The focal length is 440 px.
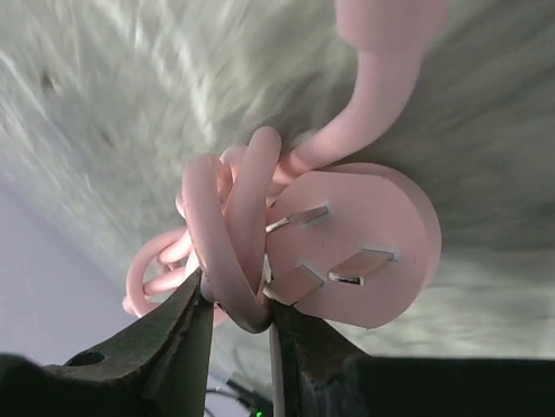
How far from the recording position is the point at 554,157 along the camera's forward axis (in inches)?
3.14

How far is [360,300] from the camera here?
0.112 metres

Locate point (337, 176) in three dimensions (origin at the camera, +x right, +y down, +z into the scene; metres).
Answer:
(0.015, -0.008, 0.113)

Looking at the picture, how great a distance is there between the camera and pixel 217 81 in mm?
124

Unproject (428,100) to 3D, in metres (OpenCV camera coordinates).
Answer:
(0.029, -0.021, 0.087)

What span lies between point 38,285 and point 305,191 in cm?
69.8

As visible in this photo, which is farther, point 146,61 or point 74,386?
point 146,61

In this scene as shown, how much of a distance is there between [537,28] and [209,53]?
0.077 m

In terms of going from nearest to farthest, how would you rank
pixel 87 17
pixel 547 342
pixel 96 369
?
pixel 96 369 → pixel 547 342 → pixel 87 17

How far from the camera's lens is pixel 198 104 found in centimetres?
13.9

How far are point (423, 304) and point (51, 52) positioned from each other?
0.572ft

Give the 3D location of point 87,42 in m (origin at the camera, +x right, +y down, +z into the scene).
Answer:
(-0.067, -0.059, 0.154)

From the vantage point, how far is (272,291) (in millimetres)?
118

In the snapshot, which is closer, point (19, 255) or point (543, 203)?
point (543, 203)

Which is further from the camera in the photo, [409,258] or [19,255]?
[19,255]

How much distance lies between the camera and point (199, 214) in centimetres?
11.4

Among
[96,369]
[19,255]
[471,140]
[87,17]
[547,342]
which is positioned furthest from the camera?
[19,255]

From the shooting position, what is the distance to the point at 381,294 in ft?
0.356

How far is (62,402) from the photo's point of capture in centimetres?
4.3

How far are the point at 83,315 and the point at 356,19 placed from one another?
2.504 ft

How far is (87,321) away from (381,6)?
772 millimetres

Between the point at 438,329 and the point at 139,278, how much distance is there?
0.132 meters

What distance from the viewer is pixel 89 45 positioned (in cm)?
15.4
